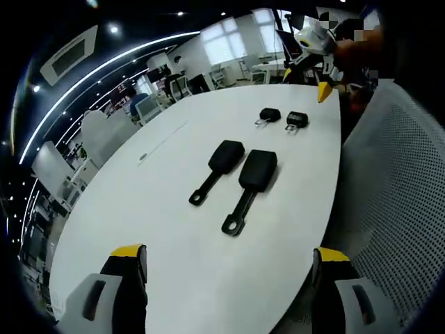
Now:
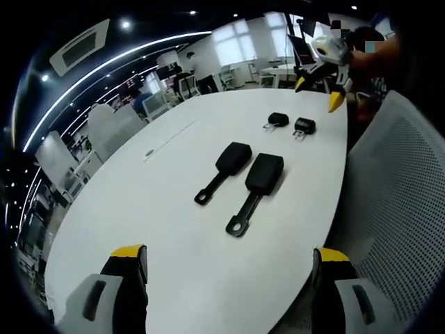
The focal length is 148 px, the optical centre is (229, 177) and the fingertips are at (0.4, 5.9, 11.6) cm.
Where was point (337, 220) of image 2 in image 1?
[334, 215]
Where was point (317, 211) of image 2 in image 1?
[313, 206]
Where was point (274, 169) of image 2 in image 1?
[267, 165]
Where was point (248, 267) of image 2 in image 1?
[246, 267]
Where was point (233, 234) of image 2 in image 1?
[229, 234]
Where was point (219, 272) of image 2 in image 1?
[217, 273]
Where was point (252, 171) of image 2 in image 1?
[245, 168]
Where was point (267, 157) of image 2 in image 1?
[260, 153]
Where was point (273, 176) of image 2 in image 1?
[267, 172]
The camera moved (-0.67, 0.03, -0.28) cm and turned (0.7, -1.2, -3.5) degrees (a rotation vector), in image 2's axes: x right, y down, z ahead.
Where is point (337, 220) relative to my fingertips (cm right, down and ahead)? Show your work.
Same point in image 1: (334, 215)
Lens distortion: too large to triangulate
Depth ≈ 18.4 cm
Right of the camera ≈ 17.5 cm
Down from the camera ≈ 7.0 cm
Offset = (right, down, depth) − fingertips = (17.5, 7.0, 18.4) − (0.4, 5.9, 11.6) = (17.1, 1.1, 6.8) cm
Would closing now pinch that exact spot? no
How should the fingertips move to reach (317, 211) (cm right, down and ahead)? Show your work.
Same point in image 1: (313, 206)
Lens distortion: too large to triangulate
Depth ≈ 18.8 cm
Right of the camera ≈ 13.1 cm
Down from the camera ≈ 5.1 cm
Offset = (right, down, depth) − fingertips = (13.1, 5.1, 18.8) − (0.4, 5.9, 11.6) = (12.7, -0.8, 7.2) cm
Would closing now pinch that exact spot? no
